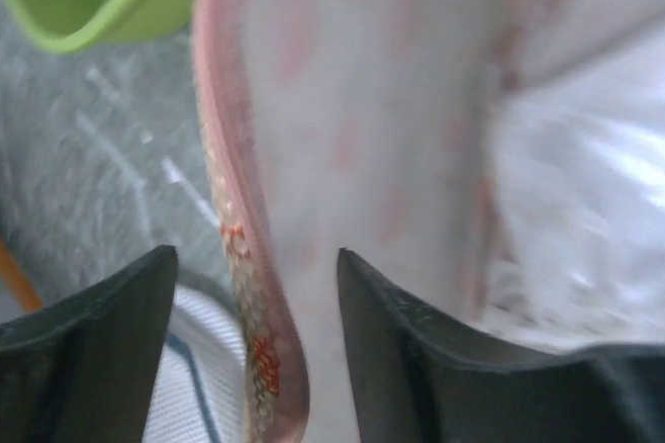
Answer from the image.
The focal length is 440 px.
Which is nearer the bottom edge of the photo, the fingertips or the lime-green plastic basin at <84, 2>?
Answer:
The fingertips
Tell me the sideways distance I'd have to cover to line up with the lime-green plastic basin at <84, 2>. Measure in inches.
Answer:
5.2 in left
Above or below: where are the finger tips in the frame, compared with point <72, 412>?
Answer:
Above
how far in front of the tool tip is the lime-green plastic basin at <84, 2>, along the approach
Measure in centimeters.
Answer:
Approx. 22.5 cm
